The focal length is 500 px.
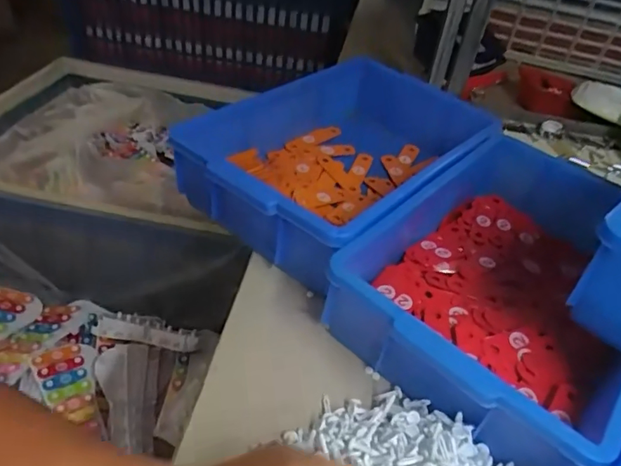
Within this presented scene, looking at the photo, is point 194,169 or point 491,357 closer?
point 491,357

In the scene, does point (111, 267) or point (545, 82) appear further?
point (111, 267)

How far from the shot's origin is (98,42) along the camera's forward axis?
1.44m

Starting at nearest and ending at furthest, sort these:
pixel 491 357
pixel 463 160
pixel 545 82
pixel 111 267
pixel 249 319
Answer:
pixel 491 357 → pixel 249 319 → pixel 463 160 → pixel 545 82 → pixel 111 267

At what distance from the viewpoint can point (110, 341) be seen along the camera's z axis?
1.02 meters

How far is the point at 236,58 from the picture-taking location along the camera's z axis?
4.664ft

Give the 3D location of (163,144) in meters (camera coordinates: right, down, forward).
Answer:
(-0.390, -0.237, 1.331)

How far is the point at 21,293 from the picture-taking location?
1.13 m

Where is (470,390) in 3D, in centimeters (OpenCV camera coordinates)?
(11.5, 11.3, 35.9)

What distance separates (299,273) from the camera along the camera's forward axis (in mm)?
523

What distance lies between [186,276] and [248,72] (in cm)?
69.4

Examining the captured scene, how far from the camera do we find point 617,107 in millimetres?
845

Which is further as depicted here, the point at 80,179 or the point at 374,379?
the point at 80,179

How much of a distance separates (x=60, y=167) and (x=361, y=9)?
92.7 centimetres

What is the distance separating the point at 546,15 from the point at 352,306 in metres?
0.97

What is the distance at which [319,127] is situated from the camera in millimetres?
759

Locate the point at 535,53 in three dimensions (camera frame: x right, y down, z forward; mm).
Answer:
(522, -416, 1130)

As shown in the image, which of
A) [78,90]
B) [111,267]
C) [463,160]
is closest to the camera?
[463,160]

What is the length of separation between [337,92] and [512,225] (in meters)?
0.31

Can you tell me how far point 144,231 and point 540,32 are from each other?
96.1cm

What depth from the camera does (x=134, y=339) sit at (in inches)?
40.08

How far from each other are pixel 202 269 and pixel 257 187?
59.0 cm

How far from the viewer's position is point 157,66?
4.647 ft
